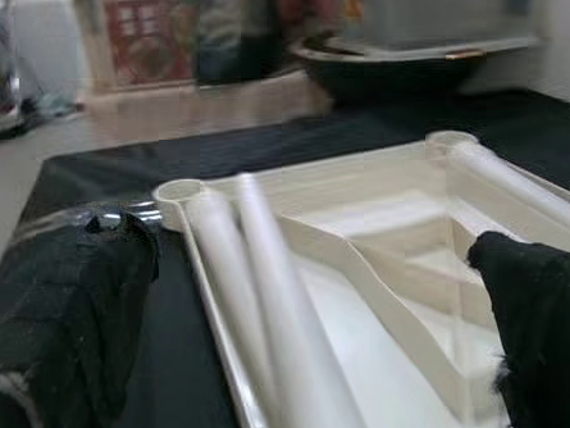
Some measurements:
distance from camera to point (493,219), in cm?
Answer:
51.6 cm.
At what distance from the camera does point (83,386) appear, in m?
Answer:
0.074 m.
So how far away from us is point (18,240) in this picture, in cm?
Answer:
55.1 cm.
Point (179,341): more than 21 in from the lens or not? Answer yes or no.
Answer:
No.
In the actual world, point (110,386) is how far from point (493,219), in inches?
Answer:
19.4 in.
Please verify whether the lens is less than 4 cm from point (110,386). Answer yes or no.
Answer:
No.
